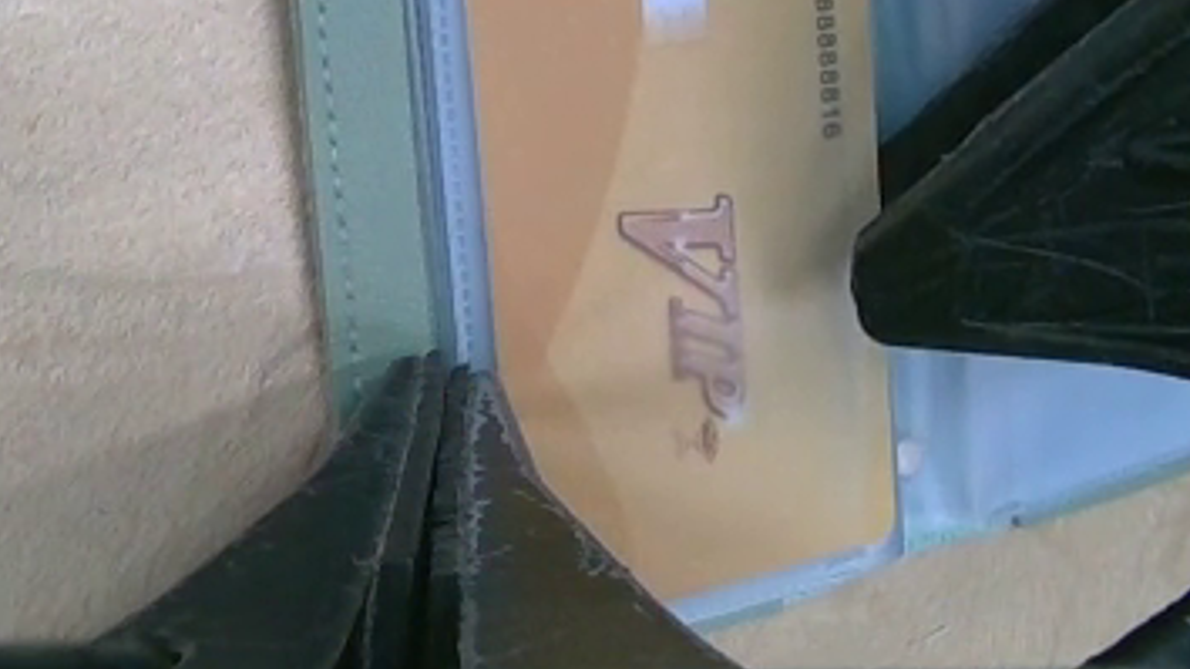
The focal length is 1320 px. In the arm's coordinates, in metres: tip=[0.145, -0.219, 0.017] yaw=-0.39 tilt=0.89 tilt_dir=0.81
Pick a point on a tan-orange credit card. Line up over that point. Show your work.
Tan-orange credit card: pixel (680, 220)
Going straight down, the gripper lands at: (422, 384)
Gap right in the picture ≈ 0.029 m
Gap up in the picture ≈ 0.019 m
Picture right, in the arm's axes = (cos(yaw), sin(yaw)) = (cos(-0.39), sin(-0.39)) = (0.925, -0.380)
Picture up, in the arm's axes = (-sin(yaw), cos(yaw)) = (0.380, 0.925)
Move = gap right * picture right + gap up * picture up = 0.029 * (0.925, -0.380) + 0.019 * (0.380, 0.925) = (0.034, 0.007) m
Goal = tip + move = (0.145, -0.219) + (0.034, 0.007) = (0.179, -0.212) m
Length of the move = sqrt(0.034^2 + 0.007^2) = 0.035 m
Lined up to begin with (within 0.02 m)? 0.035 >= 0.02, so no
